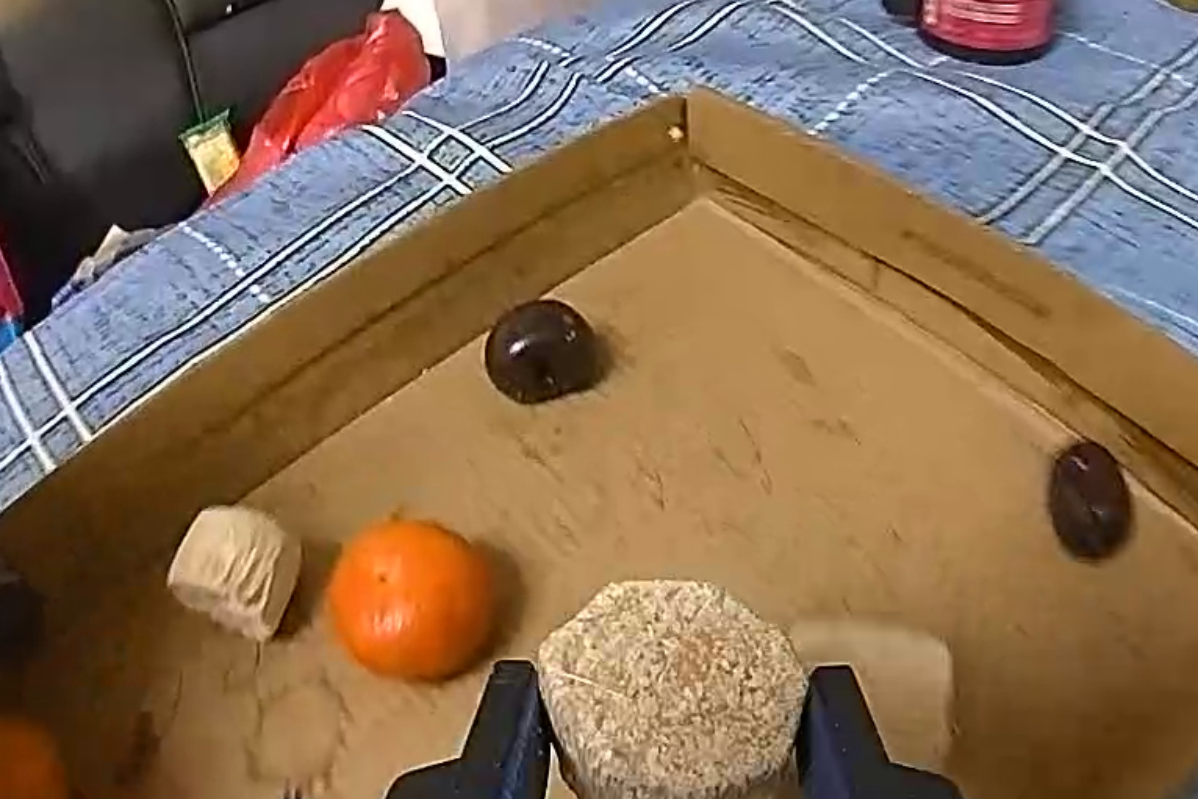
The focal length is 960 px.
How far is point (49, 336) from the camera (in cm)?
27.3
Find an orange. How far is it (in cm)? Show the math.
Position in the image: (412, 591)
Opposite edges: (411, 519), (411, 679)
Apparent size = 679 − 519 = 160 px
Actual size ≈ 3.1 cm
Depth = focal length × actual size ÷ apparent size = 960 × 3.1 ÷ 160 = 18.6 cm
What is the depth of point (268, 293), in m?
0.28
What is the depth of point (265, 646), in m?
0.20
